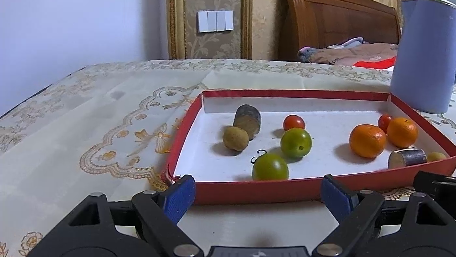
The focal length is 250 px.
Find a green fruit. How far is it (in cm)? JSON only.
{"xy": [271, 167], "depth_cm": 20.9}
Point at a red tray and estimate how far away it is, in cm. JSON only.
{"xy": [293, 190], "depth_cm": 19.6}
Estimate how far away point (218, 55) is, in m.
1.07
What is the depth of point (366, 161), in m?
0.26
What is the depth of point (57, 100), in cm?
40.9
